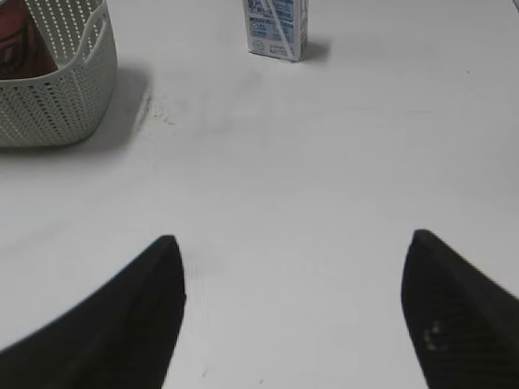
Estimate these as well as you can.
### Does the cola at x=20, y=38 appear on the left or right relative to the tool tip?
Left, no doubt.

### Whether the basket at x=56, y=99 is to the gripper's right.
no

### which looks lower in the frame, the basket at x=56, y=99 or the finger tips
In the frame, the finger tips appear lower than the basket at x=56, y=99.

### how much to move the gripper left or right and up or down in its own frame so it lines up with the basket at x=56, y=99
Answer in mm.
The gripper should go 197 millimeters left and 29 millimeters down.

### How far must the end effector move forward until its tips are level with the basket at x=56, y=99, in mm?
Close to 286 millimeters.

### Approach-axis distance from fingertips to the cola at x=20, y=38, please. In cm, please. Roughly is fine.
30 centimeters from the fingertips.

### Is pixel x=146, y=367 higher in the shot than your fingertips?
No.

